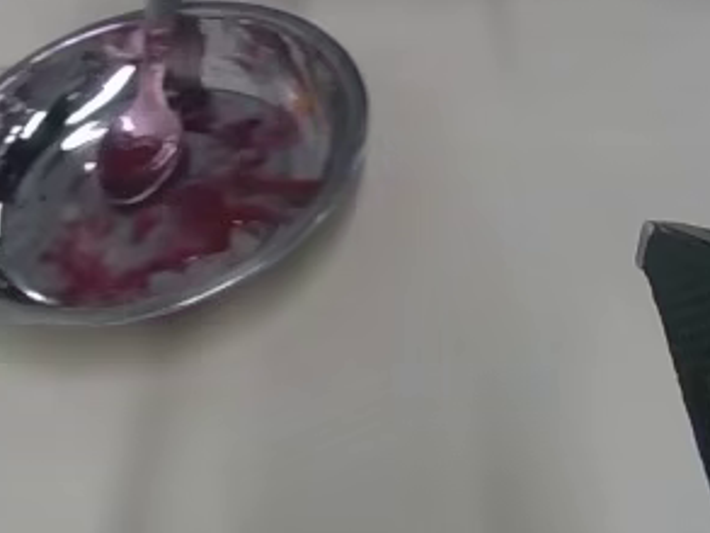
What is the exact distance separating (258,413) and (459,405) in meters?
0.050

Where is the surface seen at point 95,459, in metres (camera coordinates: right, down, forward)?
(-0.066, 0.049, 0.243)

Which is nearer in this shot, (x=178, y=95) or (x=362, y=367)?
(x=362, y=367)

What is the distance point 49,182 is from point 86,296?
5.1 centimetres

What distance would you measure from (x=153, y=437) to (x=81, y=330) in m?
0.044

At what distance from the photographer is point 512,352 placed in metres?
0.246

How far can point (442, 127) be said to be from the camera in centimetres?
30.2

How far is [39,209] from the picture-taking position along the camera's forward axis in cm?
29.4

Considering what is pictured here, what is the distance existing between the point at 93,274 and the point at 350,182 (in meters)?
0.082

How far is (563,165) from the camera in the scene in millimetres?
284

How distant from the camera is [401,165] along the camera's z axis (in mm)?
294

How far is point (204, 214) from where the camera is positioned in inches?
11.25

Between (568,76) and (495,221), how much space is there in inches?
2.59

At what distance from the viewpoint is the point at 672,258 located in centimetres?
10.0

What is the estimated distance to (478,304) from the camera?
0.257 meters

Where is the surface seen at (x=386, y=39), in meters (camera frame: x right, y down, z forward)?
(0.011, -0.080, 0.336)

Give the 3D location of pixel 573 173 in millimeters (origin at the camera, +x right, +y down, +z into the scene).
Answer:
(62, -27, 283)

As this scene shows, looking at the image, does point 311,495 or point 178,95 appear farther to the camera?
point 178,95

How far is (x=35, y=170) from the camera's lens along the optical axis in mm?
304

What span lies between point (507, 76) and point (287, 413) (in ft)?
0.450

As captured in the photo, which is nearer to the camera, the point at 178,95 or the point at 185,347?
the point at 185,347
